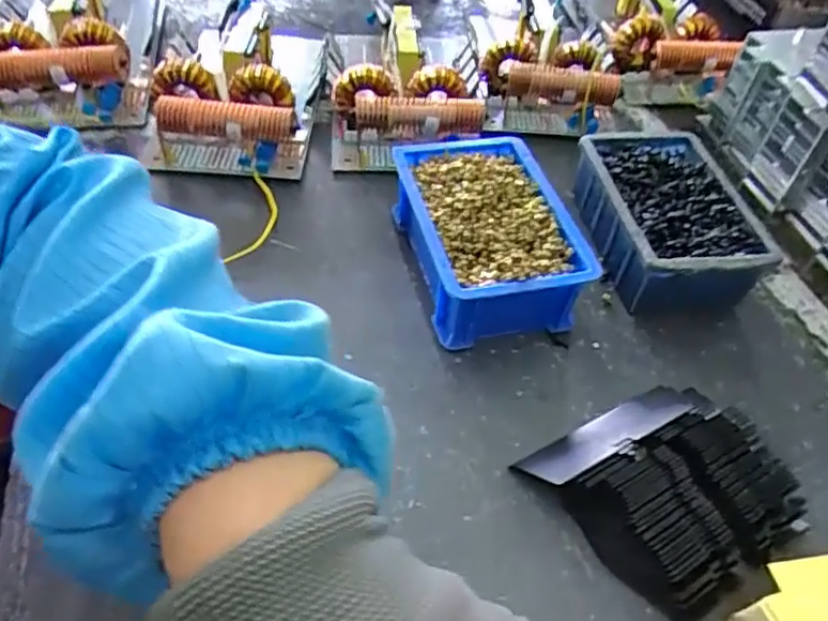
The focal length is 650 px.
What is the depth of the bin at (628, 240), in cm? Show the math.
Edge pixels: (583, 224), (763, 225)
Actual span ≈ 13.1 cm
Apparent span = sqrt((763 - 583)^2 + (225 - 224)^2) = 180 px
Depth = focal length * actual span / apparent span = 650 * 13.1 / 180 = 47.3 cm
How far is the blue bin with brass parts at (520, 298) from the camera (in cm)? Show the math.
Edge pixels: (471, 139), (469, 348)
Actual span ≈ 14.1 cm
Apparent span = sqrt((471 - 469)^2 + (348 - 139)^2) = 209 px
Depth = focal length * actual span / apparent span = 650 * 14.1 / 209 = 43.9 cm
